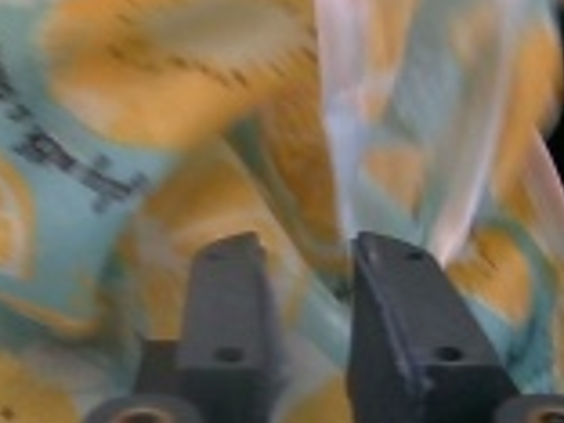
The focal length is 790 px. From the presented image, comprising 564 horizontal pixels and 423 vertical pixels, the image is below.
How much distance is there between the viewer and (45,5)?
0.104m

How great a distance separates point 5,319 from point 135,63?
48mm

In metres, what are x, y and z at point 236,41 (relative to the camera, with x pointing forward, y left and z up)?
(0.114, 0.007, 0.024)

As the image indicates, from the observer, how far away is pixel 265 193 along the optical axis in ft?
0.393

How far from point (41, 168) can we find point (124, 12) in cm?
2.4

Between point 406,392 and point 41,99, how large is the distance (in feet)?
0.209

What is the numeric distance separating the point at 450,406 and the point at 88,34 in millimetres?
68

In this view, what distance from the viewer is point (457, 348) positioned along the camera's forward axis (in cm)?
7.8

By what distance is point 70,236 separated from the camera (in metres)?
0.111

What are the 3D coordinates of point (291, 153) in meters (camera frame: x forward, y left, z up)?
(0.119, -0.001, 0.009)

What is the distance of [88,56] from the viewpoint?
10.8cm

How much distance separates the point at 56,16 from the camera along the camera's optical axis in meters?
0.105

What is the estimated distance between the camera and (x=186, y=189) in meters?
0.117

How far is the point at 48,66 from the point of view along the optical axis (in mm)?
106

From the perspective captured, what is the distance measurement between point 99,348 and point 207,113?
0.046m

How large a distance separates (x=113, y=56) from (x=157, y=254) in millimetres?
31

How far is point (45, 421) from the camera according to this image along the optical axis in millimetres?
125

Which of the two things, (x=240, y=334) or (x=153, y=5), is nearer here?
(x=240, y=334)

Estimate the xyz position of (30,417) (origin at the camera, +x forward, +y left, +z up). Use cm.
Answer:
(12.4, 4.1, -3.4)
